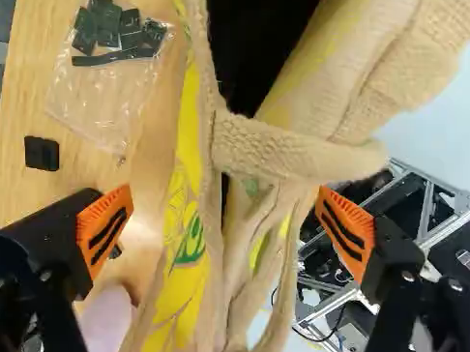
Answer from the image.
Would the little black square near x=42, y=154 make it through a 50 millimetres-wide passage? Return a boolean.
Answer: False
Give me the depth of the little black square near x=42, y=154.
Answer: 424 millimetres.
